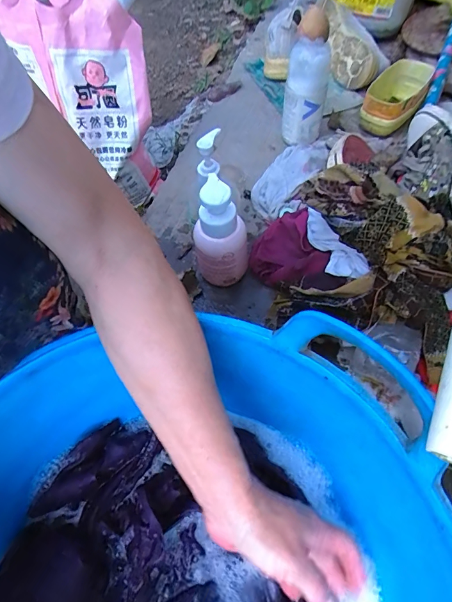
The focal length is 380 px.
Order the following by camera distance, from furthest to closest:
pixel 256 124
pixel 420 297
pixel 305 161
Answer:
pixel 256 124, pixel 305 161, pixel 420 297

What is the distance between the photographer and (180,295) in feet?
0.874

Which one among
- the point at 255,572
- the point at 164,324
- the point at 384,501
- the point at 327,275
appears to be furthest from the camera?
the point at 327,275

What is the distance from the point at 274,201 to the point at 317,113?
177 mm

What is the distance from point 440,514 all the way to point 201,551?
210mm

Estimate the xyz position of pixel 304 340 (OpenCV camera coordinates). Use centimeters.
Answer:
(5.8, 3.0, 28.4)

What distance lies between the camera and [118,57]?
1.784 feet

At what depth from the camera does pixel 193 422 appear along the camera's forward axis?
0.267 metres

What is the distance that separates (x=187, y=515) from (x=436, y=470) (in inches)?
8.50

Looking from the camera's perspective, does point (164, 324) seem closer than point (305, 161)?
Yes

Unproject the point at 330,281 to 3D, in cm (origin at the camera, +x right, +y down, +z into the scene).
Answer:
(12.1, -2.3, 44.0)

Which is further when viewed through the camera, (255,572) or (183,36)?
(183,36)

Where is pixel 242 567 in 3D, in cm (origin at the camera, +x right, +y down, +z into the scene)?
(1.5, 23.8, 34.1)

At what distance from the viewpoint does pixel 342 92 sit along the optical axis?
0.753 metres

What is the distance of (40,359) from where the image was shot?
306 mm

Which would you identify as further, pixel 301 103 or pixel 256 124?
pixel 256 124

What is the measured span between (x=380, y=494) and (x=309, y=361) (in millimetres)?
118

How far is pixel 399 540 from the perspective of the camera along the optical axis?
286mm

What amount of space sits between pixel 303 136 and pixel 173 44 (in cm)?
62.8

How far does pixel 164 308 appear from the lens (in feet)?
0.841

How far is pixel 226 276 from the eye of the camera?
20.16 inches

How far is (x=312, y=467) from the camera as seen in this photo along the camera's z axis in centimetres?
35.2

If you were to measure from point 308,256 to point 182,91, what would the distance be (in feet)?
2.113
